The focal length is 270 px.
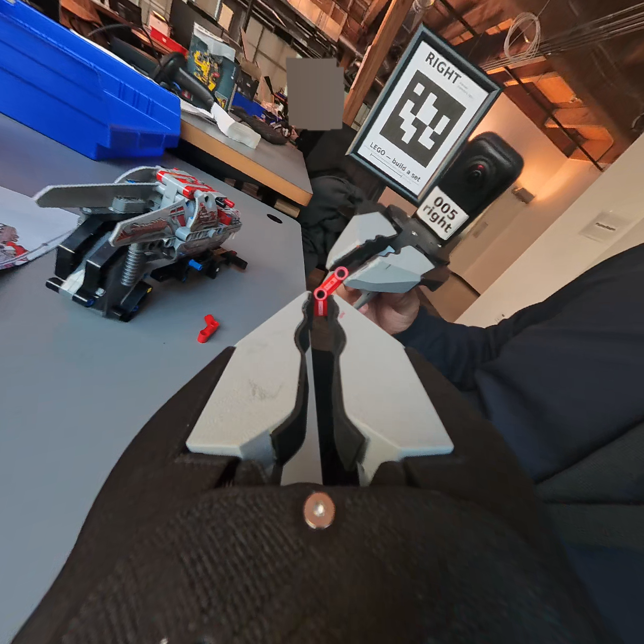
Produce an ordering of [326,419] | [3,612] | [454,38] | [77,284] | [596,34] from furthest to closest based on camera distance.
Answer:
[454,38] → [596,34] → [326,419] → [77,284] → [3,612]

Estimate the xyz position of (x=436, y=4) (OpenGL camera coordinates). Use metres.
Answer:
(1.791, 4.978, -4.237)

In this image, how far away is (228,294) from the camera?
283 millimetres

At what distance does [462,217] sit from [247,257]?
0.263 metres

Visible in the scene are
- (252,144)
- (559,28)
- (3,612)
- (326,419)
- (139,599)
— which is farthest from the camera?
(559,28)

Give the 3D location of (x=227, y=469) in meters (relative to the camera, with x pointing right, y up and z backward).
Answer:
(-0.021, -0.033, -0.060)

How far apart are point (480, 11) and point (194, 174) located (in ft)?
18.584

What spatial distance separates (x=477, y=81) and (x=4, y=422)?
951 mm

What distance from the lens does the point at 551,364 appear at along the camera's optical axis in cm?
23.5

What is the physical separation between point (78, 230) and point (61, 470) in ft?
0.417

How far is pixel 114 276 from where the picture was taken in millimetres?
169

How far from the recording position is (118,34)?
250.1 centimetres

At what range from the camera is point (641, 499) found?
14.5 cm

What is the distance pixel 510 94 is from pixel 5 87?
6.910 m

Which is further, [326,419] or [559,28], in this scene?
[559,28]

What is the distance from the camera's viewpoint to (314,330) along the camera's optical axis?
1.027 feet

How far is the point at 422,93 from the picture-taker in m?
0.656

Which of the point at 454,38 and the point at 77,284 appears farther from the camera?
the point at 454,38

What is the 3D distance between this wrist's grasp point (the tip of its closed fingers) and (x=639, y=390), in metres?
0.218

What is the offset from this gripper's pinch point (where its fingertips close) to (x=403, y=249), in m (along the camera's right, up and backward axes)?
(0.059, 0.037, -0.042)

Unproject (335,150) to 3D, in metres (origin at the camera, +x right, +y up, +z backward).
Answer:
(0.072, 0.894, -1.406)

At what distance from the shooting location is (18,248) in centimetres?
19.6

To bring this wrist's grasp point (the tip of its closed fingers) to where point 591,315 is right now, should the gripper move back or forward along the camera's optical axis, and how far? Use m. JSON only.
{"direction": "forward", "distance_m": 0.089}

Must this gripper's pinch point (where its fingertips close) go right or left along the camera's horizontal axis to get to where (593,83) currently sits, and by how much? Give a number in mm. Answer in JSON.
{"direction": "right", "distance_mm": 3237}

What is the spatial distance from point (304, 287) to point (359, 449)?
333 mm

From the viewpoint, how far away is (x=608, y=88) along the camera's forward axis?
3.248m

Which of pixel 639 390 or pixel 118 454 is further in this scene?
pixel 639 390
